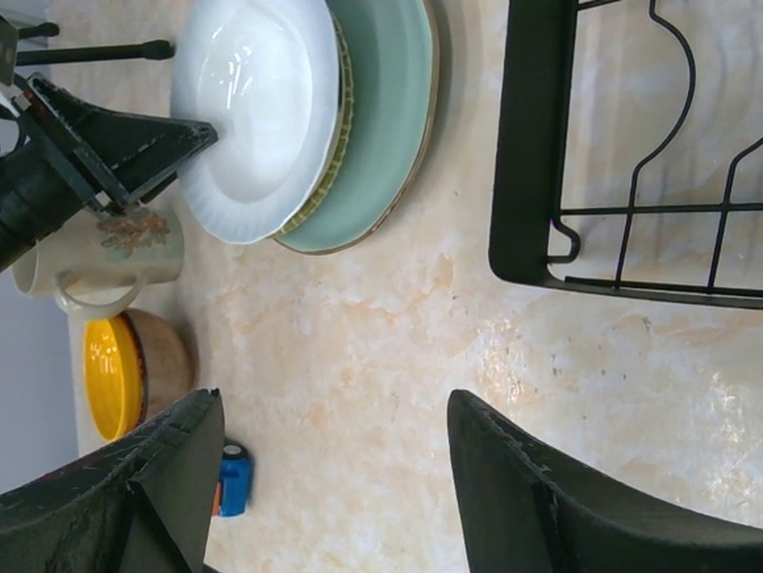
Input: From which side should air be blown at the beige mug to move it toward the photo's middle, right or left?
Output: left
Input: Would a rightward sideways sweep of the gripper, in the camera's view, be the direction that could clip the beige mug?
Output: no
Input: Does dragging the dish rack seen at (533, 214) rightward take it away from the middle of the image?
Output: yes
